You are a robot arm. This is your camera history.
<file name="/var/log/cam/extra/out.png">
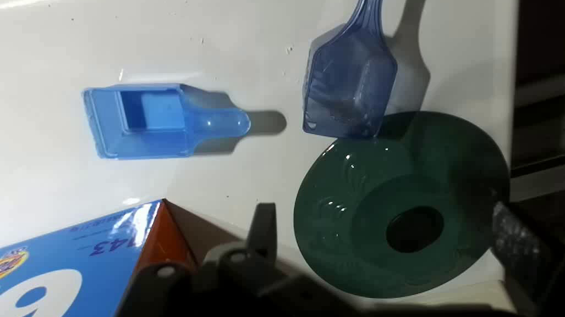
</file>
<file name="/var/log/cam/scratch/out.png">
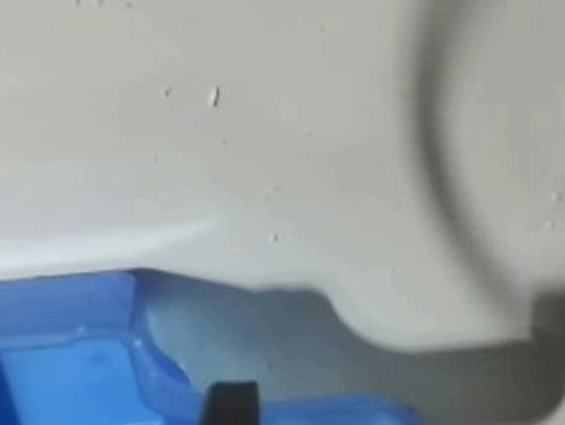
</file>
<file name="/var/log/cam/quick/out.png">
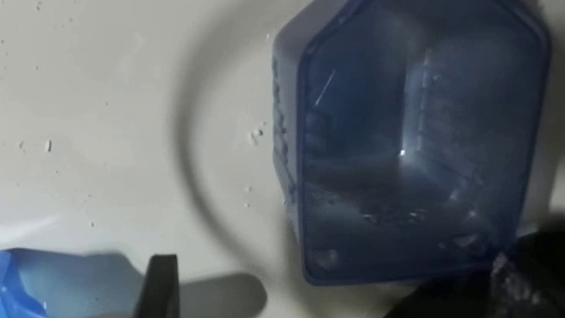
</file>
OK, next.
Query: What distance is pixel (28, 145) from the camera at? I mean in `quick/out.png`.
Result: ~20.7 centimeters
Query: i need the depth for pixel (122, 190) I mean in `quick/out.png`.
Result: ~21.8 centimeters
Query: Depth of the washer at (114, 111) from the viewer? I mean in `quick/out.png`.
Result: ~20.9 centimeters
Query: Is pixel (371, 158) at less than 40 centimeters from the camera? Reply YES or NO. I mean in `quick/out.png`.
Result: YES
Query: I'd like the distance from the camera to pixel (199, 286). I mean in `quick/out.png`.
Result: ~23.6 centimeters
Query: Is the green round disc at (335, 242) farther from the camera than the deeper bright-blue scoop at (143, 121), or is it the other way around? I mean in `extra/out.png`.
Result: the green round disc
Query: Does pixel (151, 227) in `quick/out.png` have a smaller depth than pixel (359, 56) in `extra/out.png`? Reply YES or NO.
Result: YES
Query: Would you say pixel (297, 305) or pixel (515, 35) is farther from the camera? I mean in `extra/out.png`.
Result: pixel (515, 35)
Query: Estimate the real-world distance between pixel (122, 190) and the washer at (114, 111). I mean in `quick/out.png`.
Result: ~3.1 centimeters
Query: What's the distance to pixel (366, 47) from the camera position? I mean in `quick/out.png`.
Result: ~21.3 centimeters
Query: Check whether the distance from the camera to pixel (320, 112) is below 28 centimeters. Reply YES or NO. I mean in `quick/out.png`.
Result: YES
